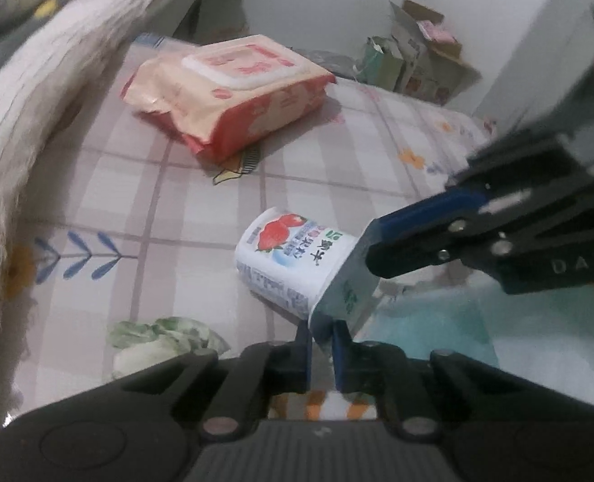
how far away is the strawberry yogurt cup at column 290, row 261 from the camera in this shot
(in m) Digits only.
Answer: 0.158
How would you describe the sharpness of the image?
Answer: The image is somewhat soft and hazy, with noticeable blur in places.
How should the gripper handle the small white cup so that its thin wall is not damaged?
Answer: Grip it gently.
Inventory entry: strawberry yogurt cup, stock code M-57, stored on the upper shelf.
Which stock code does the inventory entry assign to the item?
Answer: The inventory entry assigns the stock code M-57.
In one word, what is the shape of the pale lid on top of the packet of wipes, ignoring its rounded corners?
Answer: Rectangular
